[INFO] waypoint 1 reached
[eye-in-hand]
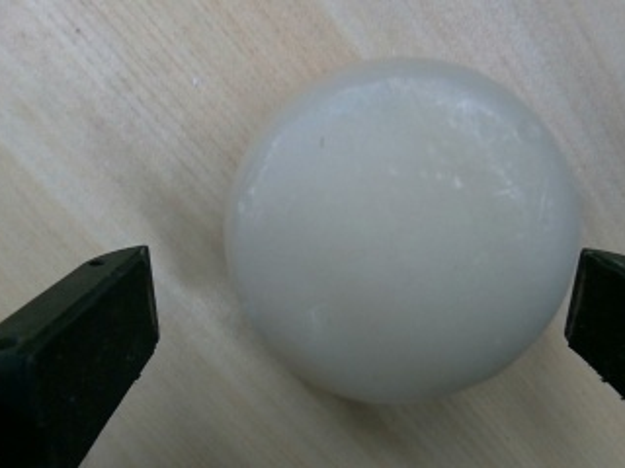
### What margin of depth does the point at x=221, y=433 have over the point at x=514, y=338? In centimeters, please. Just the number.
5.1

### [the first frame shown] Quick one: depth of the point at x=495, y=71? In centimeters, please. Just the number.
10.0

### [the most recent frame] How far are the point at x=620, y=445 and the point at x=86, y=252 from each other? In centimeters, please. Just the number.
16.5

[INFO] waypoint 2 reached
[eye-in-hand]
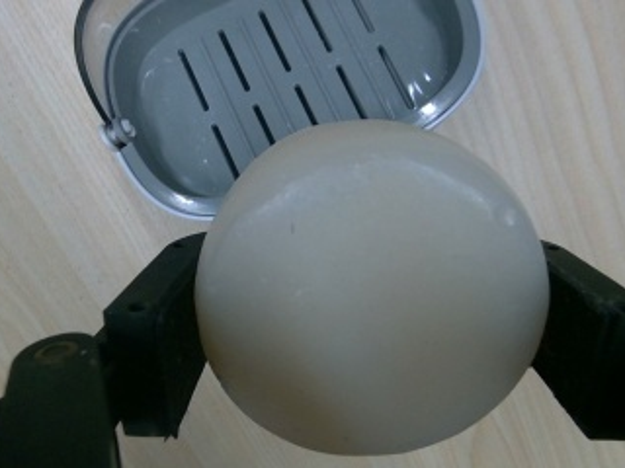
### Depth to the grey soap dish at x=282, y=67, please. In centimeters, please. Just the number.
17.2

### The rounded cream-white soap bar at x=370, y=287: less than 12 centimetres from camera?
yes

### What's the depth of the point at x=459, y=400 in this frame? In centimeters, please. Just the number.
7.9

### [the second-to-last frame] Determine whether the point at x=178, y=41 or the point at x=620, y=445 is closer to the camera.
point at x=178, y=41

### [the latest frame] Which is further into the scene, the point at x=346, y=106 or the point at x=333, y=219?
point at x=346, y=106

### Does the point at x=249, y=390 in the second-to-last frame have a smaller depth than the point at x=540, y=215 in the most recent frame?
yes

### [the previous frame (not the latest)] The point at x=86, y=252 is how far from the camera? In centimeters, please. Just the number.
11.4

